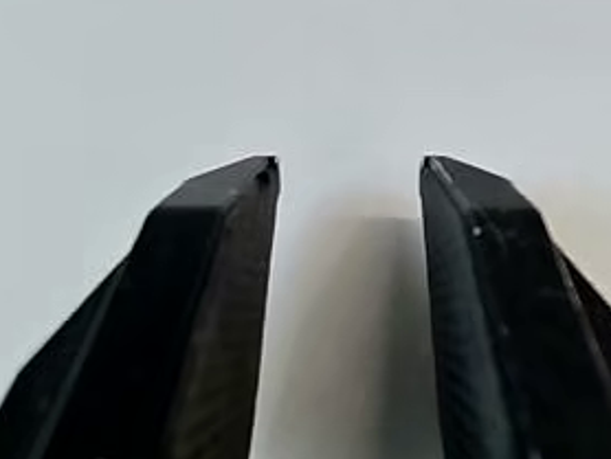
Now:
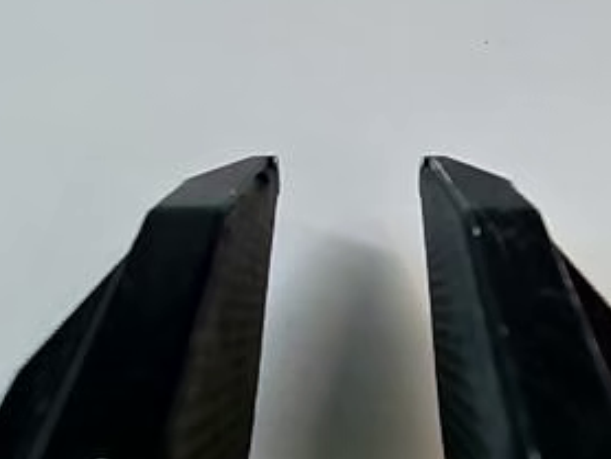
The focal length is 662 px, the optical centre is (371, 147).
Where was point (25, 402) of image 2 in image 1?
on the gripper
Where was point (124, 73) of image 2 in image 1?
out of view
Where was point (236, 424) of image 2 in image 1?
on the gripper
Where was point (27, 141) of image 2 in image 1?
out of view
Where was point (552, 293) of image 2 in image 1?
on the gripper
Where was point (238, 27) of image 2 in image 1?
[70, 208]
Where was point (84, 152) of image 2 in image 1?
out of view
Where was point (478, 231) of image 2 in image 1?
on the gripper
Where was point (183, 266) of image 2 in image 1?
on the gripper
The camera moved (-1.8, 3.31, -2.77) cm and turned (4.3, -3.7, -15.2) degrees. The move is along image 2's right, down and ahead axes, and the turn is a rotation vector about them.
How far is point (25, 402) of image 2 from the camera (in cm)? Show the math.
In image 1: it moves with the camera, so can't triangulate
Depth by eye ~ 6.2 cm
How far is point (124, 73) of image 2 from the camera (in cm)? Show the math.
In image 1: out of view, so can't triangulate
Depth by eye ~ 13.3 cm
